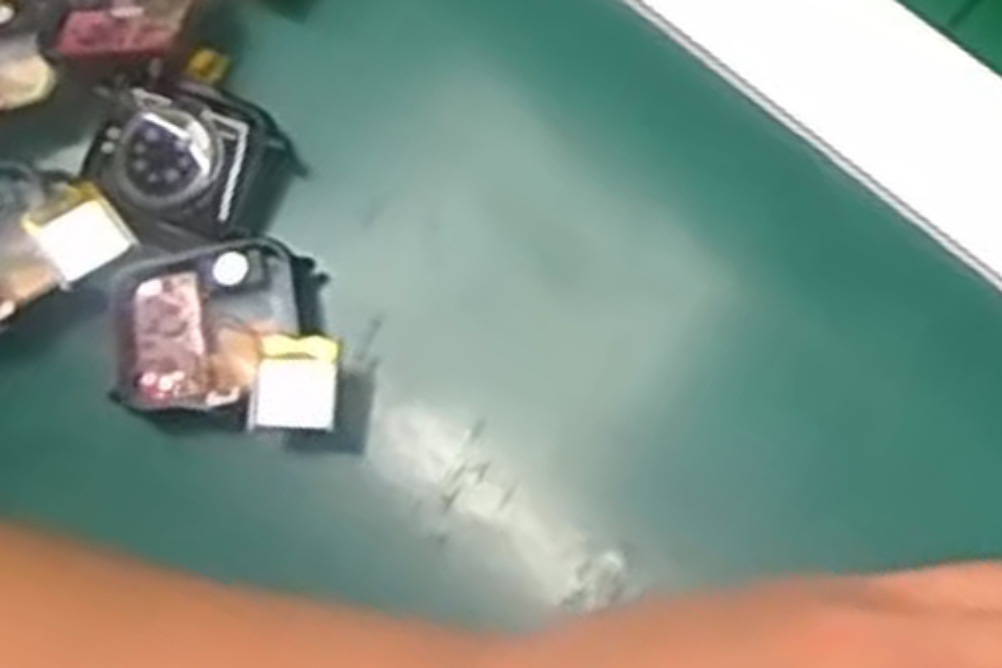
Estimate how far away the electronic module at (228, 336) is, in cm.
34.0
